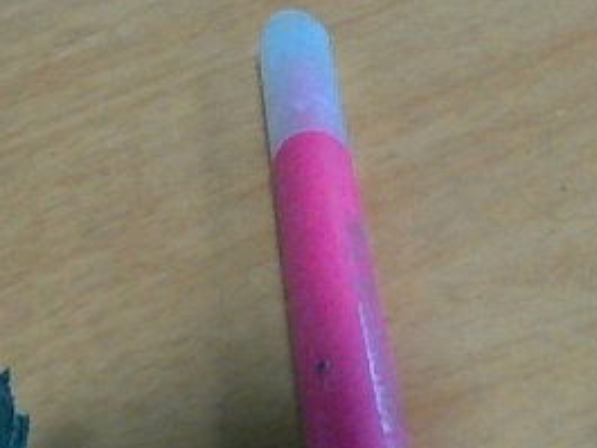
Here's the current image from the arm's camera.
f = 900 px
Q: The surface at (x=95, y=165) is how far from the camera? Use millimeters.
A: 187mm
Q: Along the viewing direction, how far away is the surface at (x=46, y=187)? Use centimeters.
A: 18cm
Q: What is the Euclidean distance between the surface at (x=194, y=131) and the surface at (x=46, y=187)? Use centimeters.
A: 3cm
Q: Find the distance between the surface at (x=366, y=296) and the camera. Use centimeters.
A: 15cm
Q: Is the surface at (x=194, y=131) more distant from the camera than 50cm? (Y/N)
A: N
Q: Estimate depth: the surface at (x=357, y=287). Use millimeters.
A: 147mm
